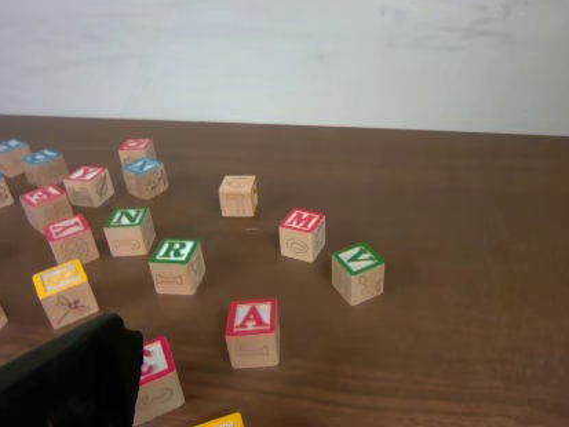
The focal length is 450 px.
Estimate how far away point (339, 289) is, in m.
0.34
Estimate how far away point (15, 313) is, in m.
0.33
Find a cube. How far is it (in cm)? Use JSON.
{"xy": [62, 284], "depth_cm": 30.8}
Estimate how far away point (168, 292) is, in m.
0.34
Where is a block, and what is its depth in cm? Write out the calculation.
Pixel: (251, 325)
Edges: (252, 300), (252, 367)
Size in pixels = 367 - 300 = 67 px
Real size ≈ 4.1 cm
Distance = focal length · real size / size in pixels = 450 · 4.1 / 67 = 27.5 cm
